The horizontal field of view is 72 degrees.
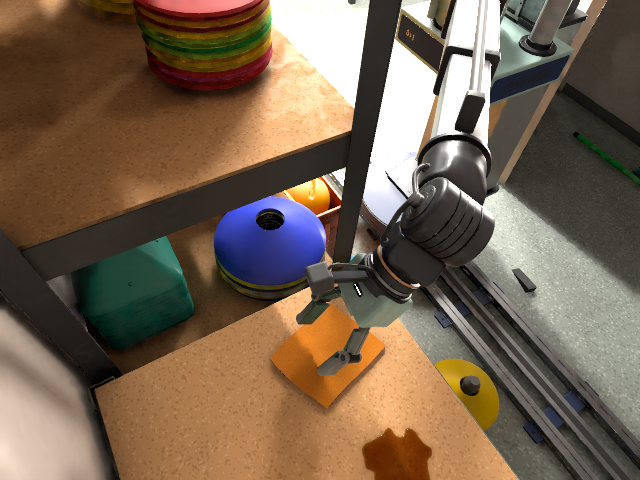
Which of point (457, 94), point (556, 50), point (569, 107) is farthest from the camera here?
point (569, 107)

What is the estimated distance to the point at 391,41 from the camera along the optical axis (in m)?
0.429

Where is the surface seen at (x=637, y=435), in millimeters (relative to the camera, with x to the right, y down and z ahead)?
(1015, 625, 1419)

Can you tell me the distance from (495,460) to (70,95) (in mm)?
661

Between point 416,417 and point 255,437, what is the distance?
202 mm

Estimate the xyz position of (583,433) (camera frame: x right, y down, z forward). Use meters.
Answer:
(0.822, 0.604, 1.386)

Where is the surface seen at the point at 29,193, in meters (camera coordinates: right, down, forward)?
(-0.276, -0.044, 0.422)

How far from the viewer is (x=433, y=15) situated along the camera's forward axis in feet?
3.634

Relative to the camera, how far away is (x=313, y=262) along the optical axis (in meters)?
0.730

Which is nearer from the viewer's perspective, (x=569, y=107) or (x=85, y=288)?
(x=85, y=288)

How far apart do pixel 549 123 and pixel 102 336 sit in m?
2.425

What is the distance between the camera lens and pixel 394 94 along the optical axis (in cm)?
243.6

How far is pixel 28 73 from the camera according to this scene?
532 mm

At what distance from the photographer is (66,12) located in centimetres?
62.0

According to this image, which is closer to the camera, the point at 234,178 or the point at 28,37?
the point at 234,178

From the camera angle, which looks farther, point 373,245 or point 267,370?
point 373,245

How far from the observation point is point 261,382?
57.6cm

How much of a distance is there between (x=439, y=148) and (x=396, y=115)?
76.18 inches

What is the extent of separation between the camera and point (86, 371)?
0.569m

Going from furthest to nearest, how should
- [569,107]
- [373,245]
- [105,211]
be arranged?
[569,107]
[373,245]
[105,211]

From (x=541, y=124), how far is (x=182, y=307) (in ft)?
7.506

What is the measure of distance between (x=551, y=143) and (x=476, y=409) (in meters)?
1.628

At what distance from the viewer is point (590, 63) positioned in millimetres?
2345
